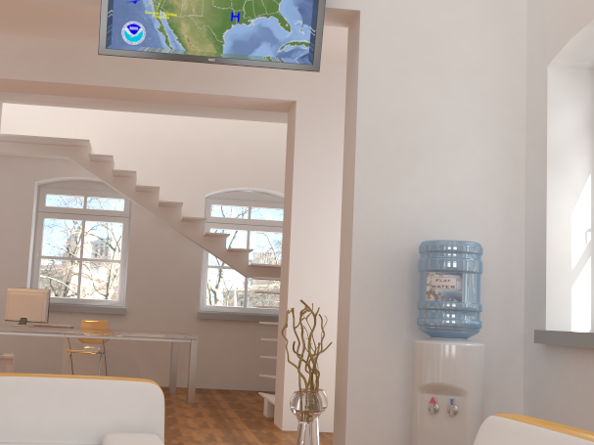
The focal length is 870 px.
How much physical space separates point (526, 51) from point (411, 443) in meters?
2.64

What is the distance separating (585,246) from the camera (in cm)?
541

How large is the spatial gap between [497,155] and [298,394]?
1991mm

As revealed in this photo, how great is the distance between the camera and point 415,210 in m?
5.57

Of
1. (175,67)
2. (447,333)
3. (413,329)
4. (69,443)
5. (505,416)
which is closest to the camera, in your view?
(505,416)

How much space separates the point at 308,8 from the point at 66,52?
317cm

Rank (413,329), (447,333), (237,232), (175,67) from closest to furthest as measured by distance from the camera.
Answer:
(447,333) → (413,329) → (175,67) → (237,232)

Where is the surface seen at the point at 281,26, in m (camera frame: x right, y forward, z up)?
(-0.10, 5.41, 1.22)

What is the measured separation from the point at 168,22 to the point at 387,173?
65.5 inches

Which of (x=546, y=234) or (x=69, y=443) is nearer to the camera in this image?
(x=69, y=443)

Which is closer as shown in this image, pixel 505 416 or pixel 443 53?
pixel 505 416

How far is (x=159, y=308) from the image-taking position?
454 inches

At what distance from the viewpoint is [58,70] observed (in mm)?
7695

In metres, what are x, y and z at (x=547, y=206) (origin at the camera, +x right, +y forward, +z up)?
(1.51, 5.39, 0.10)

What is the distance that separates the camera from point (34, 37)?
7.69 meters

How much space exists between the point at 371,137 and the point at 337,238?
98.8 inches

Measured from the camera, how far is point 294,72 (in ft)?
26.5

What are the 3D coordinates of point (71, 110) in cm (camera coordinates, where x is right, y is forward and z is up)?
(-306, 1158, 153)

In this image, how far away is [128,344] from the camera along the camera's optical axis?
1141 cm

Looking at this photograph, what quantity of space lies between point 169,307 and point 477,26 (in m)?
6.90

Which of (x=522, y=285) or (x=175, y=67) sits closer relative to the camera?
(x=522, y=285)

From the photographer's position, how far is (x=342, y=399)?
5.48m

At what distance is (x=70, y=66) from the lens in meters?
7.72
